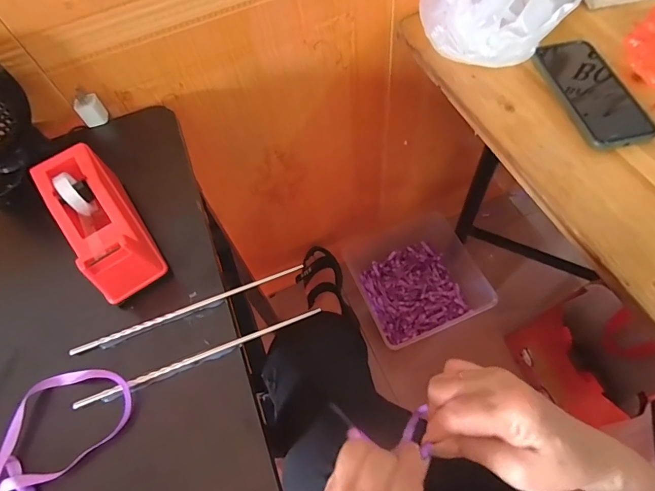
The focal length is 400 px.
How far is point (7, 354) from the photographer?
384mm

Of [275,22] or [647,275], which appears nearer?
[647,275]

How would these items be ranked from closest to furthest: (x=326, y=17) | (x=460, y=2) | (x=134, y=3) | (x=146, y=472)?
(x=146, y=472) < (x=134, y=3) < (x=460, y=2) < (x=326, y=17)

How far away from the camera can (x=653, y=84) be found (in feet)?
1.587

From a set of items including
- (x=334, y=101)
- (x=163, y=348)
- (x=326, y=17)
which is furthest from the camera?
(x=334, y=101)

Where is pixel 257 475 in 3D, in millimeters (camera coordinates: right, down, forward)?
(-53, 176, 308)

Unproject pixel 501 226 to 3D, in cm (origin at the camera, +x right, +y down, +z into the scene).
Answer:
(54.2, -5.9, 125.1)

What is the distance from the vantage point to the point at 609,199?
41.6 cm

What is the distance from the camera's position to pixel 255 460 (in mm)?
314

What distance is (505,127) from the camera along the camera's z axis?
474 mm

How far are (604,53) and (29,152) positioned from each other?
71.0 centimetres

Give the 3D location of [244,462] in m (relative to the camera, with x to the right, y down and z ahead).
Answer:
(-0.065, 0.170, 0.314)

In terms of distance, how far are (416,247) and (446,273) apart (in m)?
0.114

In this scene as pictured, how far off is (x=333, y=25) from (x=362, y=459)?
0.543 m

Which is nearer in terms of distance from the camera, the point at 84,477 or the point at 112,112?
the point at 84,477

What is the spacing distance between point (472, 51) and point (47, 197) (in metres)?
0.510

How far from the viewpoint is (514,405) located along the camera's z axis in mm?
259

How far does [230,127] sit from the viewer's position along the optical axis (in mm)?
640

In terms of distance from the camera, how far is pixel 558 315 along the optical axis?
812mm

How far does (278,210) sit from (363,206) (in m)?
0.238

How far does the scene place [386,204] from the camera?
1052 mm

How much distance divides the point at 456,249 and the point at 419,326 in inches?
9.17

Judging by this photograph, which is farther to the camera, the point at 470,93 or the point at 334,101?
the point at 334,101
